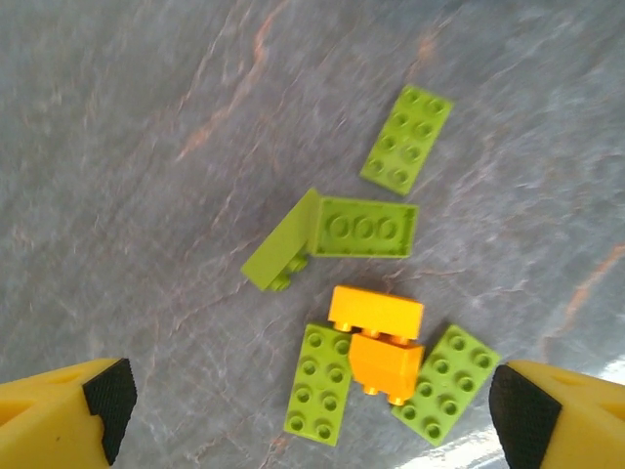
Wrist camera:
**With the camera held level facing south, which way from centre lies the single green brick at pixel column 407, row 140, west or east?**
west

**Should a rope on the single green brick at pixel column 407, row 140 be pulled leftwards to centre it in the frame?**
yes

